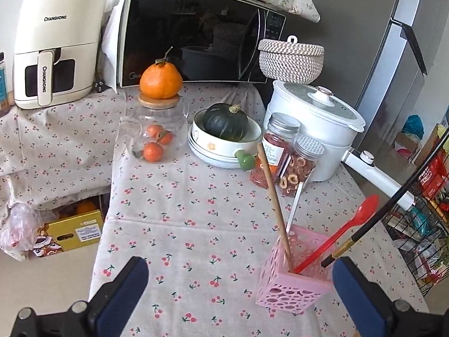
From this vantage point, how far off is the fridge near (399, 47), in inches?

The depth is 16.3 inches.

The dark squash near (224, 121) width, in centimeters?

It measures about 9.5 centimeters.

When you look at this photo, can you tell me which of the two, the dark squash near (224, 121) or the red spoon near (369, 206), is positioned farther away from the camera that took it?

It's the dark squash.

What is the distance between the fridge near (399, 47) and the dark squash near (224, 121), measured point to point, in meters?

It comes to 0.578 meters.

